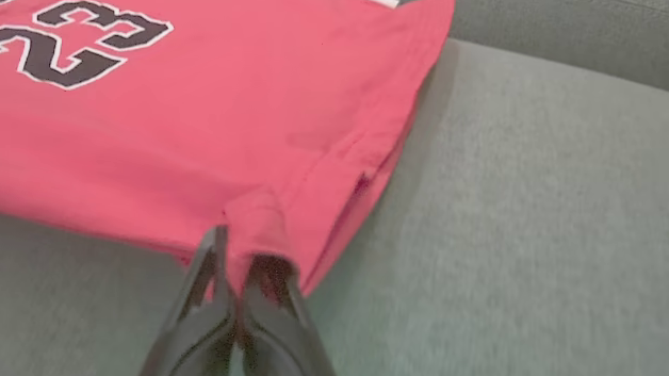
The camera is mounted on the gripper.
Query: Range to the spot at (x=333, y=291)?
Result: Its depth is about 17.9 cm.
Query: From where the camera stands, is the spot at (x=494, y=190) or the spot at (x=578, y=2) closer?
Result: Looks like the spot at (x=494, y=190).
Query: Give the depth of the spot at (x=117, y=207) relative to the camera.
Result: Depth: 15.7 cm.
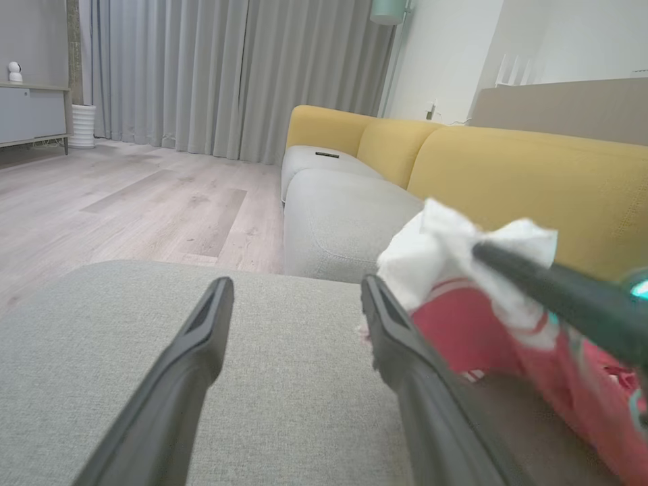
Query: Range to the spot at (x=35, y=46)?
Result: Its depth is about 237.2 cm.
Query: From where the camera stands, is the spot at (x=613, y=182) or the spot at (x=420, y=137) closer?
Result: Looks like the spot at (x=613, y=182).
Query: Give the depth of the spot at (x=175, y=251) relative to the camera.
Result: Depth: 130.3 cm.
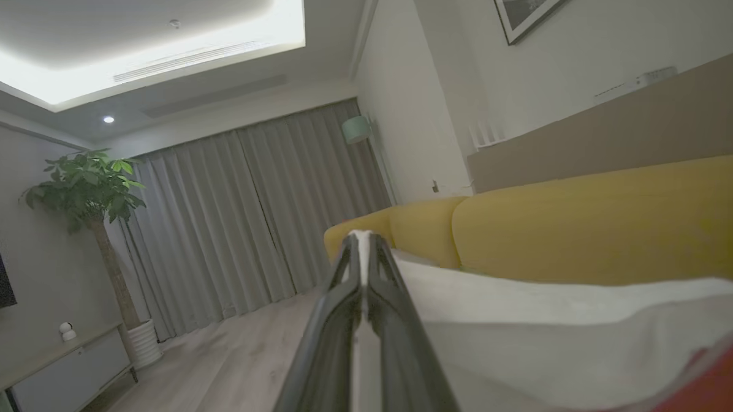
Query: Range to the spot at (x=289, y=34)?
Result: Its depth is about 275.3 cm.
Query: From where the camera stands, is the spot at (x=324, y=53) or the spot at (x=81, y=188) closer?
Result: Looks like the spot at (x=81, y=188).
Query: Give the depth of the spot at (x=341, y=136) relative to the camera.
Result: Depth: 373.0 cm.
